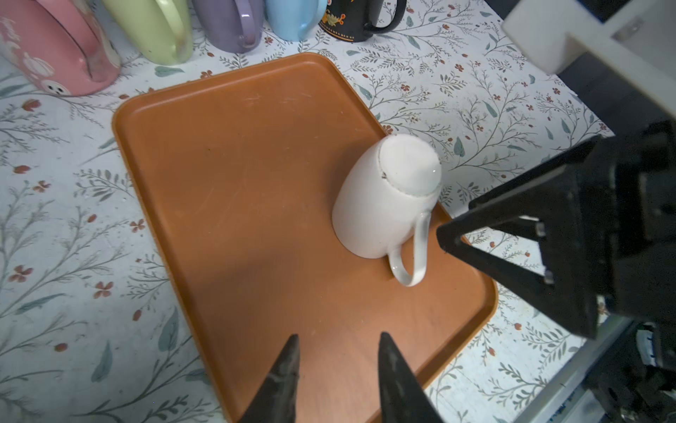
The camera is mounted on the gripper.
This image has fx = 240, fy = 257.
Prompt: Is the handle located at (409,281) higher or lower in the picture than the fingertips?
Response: higher

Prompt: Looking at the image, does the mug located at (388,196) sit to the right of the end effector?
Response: yes

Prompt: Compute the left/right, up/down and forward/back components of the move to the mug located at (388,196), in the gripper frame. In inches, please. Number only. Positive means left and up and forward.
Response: [-1.5, +0.8, +3.7]

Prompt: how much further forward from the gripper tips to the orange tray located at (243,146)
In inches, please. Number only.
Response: 8.3

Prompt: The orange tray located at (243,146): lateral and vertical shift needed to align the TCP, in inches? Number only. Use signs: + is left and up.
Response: [+4.1, +1.2]

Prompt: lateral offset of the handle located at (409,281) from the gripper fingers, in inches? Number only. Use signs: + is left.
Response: -2.6

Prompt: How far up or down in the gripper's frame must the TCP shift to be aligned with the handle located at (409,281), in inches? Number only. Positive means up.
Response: -2.4

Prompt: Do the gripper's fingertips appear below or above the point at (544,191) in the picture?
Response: below

